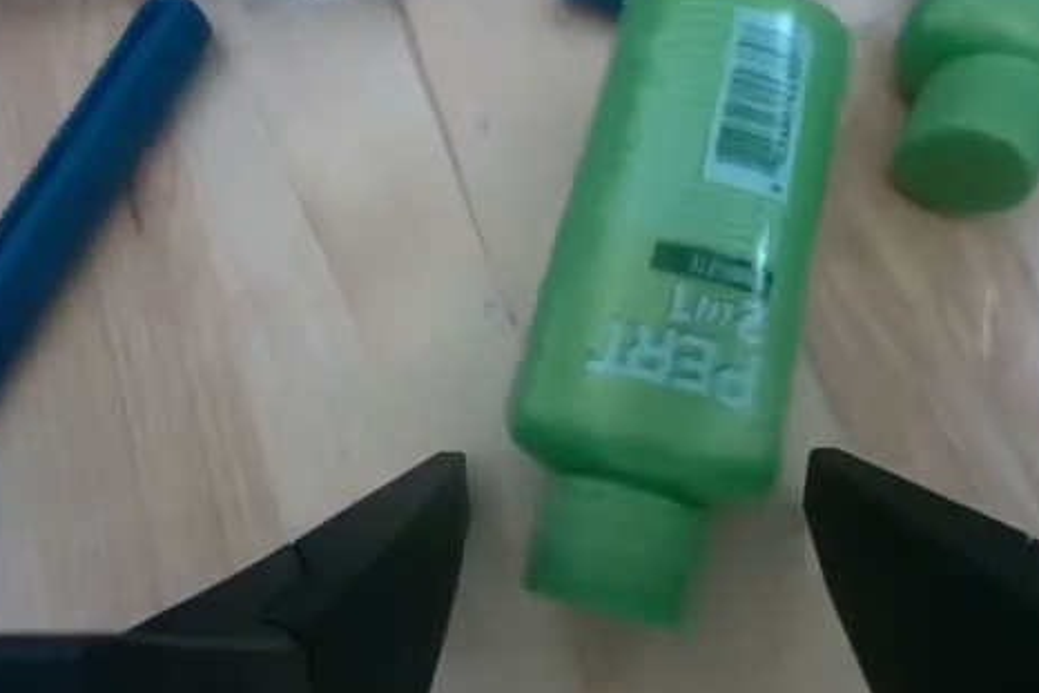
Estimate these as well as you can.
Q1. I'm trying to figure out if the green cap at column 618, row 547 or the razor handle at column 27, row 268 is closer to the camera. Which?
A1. green cap

